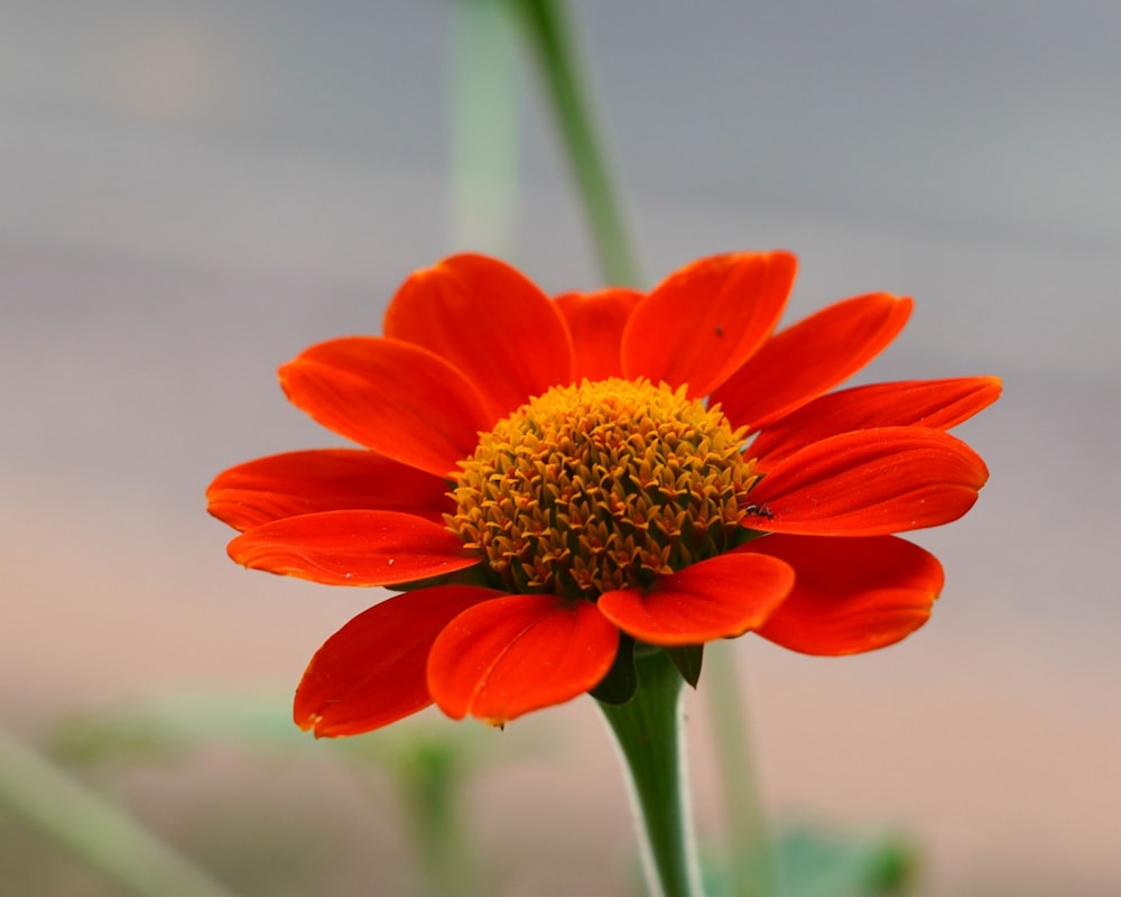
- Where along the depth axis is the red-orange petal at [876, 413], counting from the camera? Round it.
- The red-orange petal at [876, 413] sits 18 centimeters from the camera.
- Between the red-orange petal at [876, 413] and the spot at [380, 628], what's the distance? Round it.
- The vector from the red-orange petal at [876, 413] to the spot at [380, 628] has a length of 5 centimeters.
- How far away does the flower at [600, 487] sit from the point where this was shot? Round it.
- In camera coordinates, the flower at [600, 487] has a depth of 18 centimeters.
